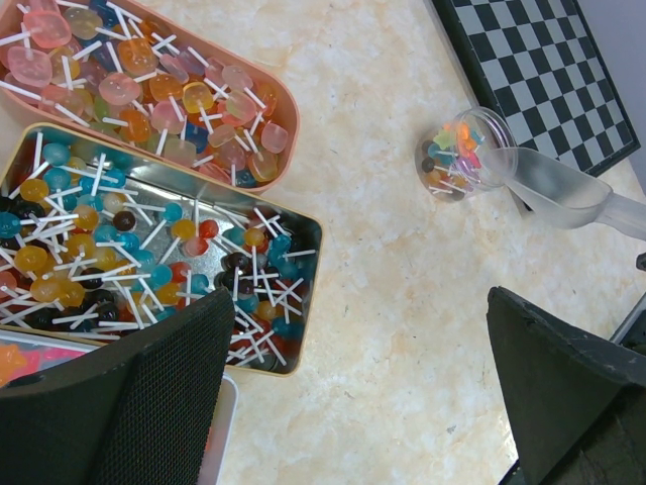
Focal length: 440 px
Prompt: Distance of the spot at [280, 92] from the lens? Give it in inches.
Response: 13.5 inches

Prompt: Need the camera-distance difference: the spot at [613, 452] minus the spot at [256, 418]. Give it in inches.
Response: -10.0 inches

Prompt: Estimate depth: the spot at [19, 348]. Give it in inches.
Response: 10.1 inches

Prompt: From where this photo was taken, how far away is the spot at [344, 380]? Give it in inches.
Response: 14.3 inches

